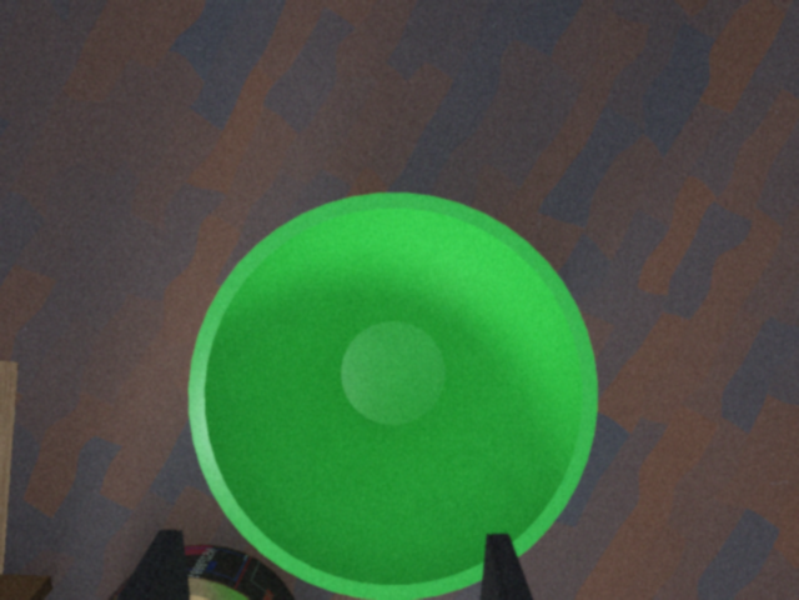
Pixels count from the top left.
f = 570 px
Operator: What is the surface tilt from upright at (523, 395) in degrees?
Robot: 37 degrees
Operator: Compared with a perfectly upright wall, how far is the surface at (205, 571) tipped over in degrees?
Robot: 0 degrees
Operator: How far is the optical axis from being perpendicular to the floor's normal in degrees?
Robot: 88 degrees
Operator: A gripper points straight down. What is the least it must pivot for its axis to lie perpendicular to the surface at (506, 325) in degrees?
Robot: 52 degrees
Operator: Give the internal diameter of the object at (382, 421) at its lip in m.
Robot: 0.12 m
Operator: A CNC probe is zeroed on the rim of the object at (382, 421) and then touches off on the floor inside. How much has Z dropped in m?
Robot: 0.05 m
